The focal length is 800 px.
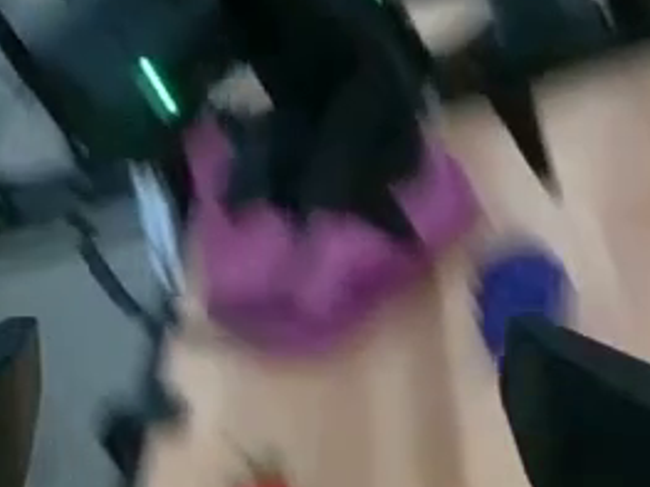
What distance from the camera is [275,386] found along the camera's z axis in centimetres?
48.9

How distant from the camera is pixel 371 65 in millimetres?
315

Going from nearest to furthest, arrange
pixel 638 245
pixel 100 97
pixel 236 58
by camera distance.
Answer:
pixel 100 97 → pixel 236 58 → pixel 638 245

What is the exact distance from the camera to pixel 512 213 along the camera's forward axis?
0.524 metres

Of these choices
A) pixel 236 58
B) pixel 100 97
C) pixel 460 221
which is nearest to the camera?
pixel 100 97

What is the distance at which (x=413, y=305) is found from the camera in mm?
497

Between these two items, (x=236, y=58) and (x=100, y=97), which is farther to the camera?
(x=236, y=58)

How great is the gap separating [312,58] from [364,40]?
2.1 centimetres

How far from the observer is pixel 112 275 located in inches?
24.57

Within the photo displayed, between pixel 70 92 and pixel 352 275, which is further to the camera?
pixel 352 275

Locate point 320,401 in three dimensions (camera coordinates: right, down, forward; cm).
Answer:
(-0.5, 9.0, 46.9)

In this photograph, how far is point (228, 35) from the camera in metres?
0.299

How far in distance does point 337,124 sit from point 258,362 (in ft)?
0.760

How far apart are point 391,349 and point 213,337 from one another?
0.126 metres

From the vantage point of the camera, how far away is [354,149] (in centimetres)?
31.1

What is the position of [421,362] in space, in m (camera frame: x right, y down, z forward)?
(0.051, 0.066, 0.466)

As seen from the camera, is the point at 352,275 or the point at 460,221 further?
the point at 460,221

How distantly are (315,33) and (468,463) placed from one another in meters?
0.226

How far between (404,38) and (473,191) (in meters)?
0.224

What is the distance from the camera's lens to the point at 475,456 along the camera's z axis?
1.361 feet

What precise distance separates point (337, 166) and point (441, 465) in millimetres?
181

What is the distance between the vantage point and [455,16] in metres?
0.694

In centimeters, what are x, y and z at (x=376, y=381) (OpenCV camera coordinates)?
(2.7, 7.8, 46.6)
